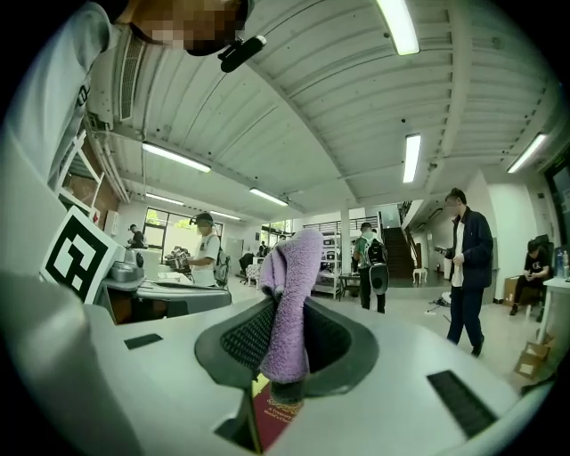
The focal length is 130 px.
### Find how much deeper pixel (337, 202) is than pixel (389, 309) in this image.
2.20 m

### What distance separates pixel (329, 255) from the camera?
4.12 m

### Can you measure pixel (262, 127) to pixel (389, 309)?
4.45 m

### Distance from camera: which is greater, pixel (262, 127) or pixel (396, 256)?
Pixel (396, 256)

### If you measured from the camera, would pixel (345, 297) or pixel (184, 218) be closer?
Pixel (345, 297)

### How much is the distance from pixel (184, 218) to pixel (396, 256)?
8.93 m

### What is the Euclidean distance between pixel (345, 297) and pixel (337, 202)?
3.12 m

